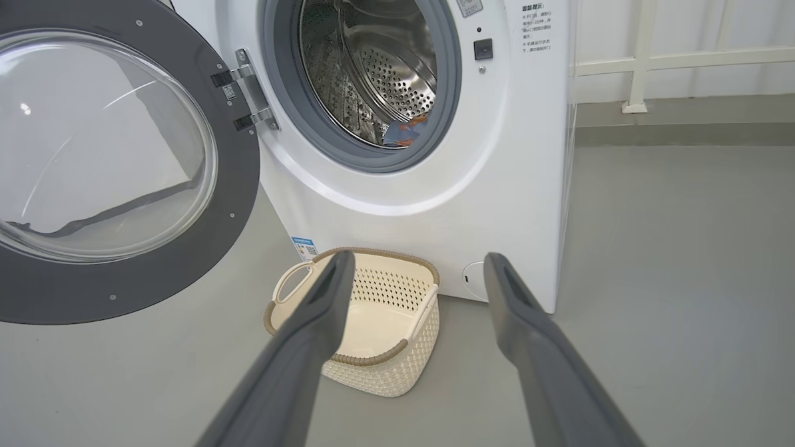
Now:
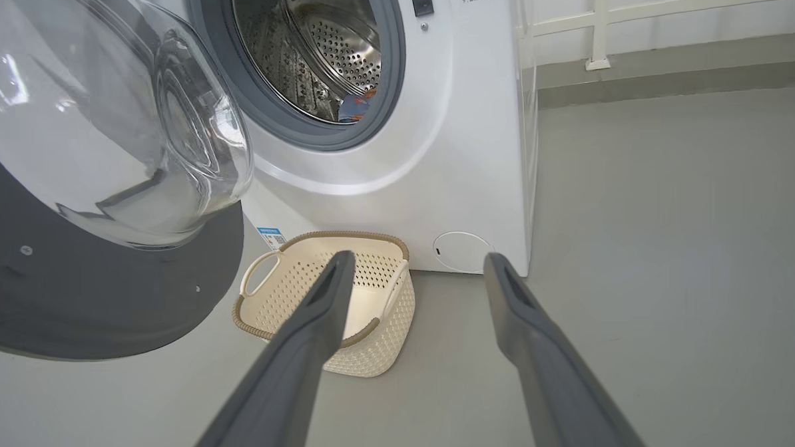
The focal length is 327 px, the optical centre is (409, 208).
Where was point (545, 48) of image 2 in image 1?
[582, 88]
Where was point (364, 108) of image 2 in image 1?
[410, 135]
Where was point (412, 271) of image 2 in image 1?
[440, 295]
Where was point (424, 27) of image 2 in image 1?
[482, 70]
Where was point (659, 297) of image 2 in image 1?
[689, 349]
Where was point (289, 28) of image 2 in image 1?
[342, 53]
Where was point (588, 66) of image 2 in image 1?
[624, 109]
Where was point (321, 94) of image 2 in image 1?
[365, 116]
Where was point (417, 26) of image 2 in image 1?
[475, 68]
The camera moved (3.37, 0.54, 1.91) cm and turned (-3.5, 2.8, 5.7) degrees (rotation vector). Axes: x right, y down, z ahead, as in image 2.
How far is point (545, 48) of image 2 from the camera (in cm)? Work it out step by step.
In image 1: (582, 88)
Lens distortion: small
With the camera's turn undone = (582, 88) rotated by (3.5, -2.8, -5.7) degrees = (553, 52)
Parallax in x = 553 - 545 = 8 px, too small to triangulate
Depth by eye: about 106.2 cm
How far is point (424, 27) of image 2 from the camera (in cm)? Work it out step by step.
In image 1: (482, 70)
Lens distortion: small
With the camera's turn undone = (482, 70) rotated by (3.5, -2.8, -5.7) degrees = (452, 41)
Parallax in x = 452 - 424 = 28 px
Pixels from centre = 452 - 409 = 43 px
Depth = (focal length * move right - pixels from centre * move ahead) / parallax = (327 * 3.37 - 43 * 1.91) / 28 = (1101.99 - 82.13) / 28 = 1019.86 / 28 = 36.4 cm
